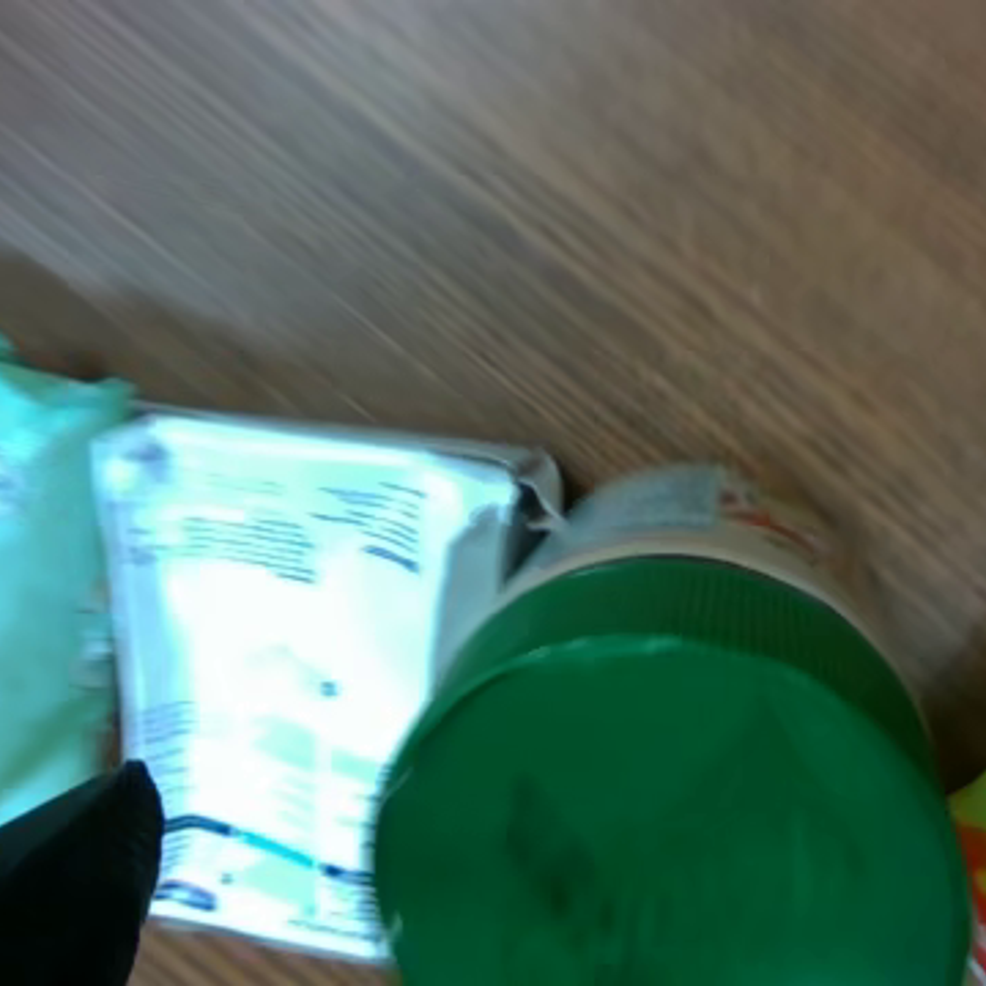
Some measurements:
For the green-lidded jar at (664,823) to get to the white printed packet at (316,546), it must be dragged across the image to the left.
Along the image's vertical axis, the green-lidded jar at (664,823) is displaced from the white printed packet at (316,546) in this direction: down.
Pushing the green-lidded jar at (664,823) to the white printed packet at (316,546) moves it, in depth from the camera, farther
